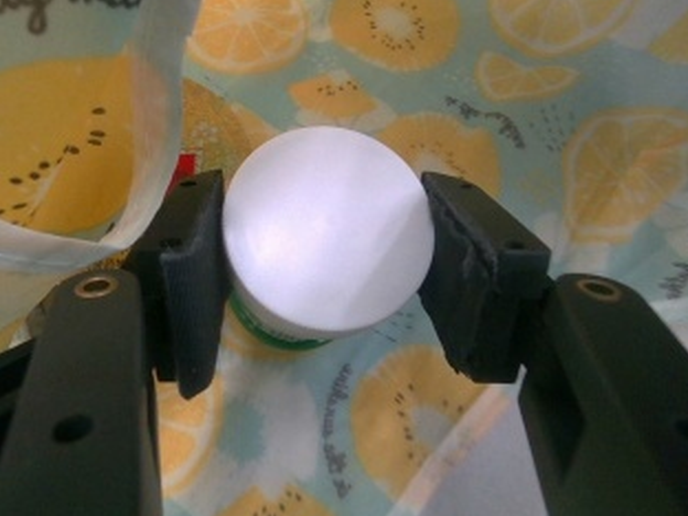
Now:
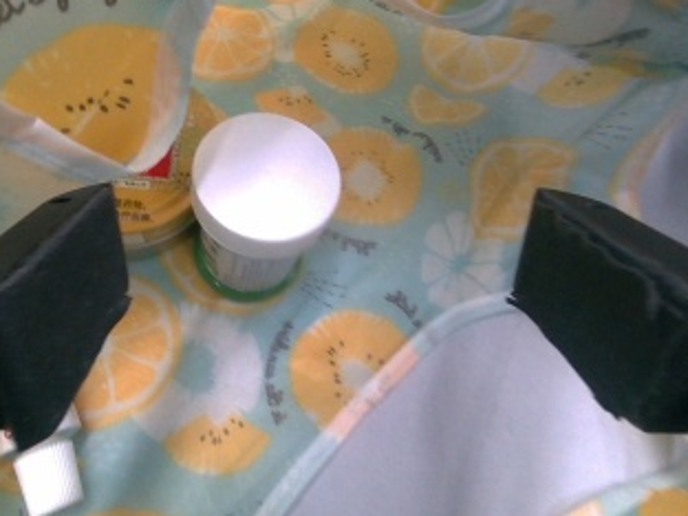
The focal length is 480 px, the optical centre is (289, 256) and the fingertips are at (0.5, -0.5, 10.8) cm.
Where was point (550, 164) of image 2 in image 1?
[670, 140]
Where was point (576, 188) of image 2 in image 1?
out of view
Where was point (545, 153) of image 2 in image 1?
[663, 126]
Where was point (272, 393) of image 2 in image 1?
[332, 456]
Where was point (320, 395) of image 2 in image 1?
[389, 457]
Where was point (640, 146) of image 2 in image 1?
out of view
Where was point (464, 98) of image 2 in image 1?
[548, 63]
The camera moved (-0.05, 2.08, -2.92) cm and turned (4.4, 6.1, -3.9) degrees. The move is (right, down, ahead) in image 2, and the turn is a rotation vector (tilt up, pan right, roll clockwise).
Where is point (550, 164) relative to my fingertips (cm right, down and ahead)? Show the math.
Match in image 1: (670, 140)
Lens distortion: small
Without the rotation = (670, 140) rotated by (-4.4, -6.1, 3.9) degrees = (594, 208)
Parallax in x = 594 − 550 = 44 px
Pixels from centre = 594 − 289 = 305 px
Depth = (focal length × move right − pixels from centre × move ahead) / parallax = (480 × (-0.05) − 305 × (-2.92)) / 44 = (-24 − (-890.6)) / 44 = 866.6 / 44 = 19.7 cm
Right of the camera = (x − centre x) × depth / focal length = (550 − 289) × 19.7 / 480 = 10.7 cm
Down from the camera = (y − centre y) × depth / focal length = (164 − 256) × 19.7 / 480 = -3.8 cm
From the fingertips = (right, down, depth) − fingertips = (10.7, -3.8, 19.7) − (0.5, -0.5, 10.8) = (10.2, -3.3, 8.9) cm
Between the fingers? no
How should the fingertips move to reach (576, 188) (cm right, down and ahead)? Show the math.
Match in image 1: out of view, so can't triangulate
Depth ≈ 19.8 cm
Right of the camera ≈ 12.0 cm
Down from the camera ≈ -2.8 cm
From the fingertips = (right, down, depth) − fingertips = (12.0, -2.8, 19.8) − (0.5, -0.5, 10.8) = (11.5, -2.3, 9.0) cm
Between the fingers? no
